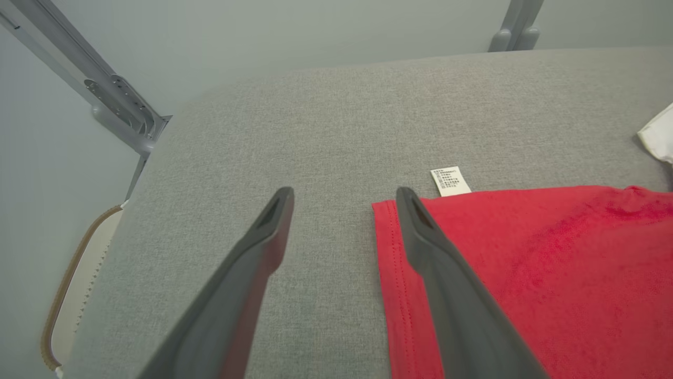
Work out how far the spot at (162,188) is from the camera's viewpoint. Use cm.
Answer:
The spot at (162,188) sits about 28.4 centimeters away.
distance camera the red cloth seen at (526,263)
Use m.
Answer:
Roughly 0.183 meters from the viewpoint.
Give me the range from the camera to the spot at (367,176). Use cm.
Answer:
24.5 centimeters or so.
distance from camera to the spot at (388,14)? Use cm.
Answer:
Close to 54.1 centimeters.
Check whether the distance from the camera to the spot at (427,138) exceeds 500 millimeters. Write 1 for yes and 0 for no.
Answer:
0
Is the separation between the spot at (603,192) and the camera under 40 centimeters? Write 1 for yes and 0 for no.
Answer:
1
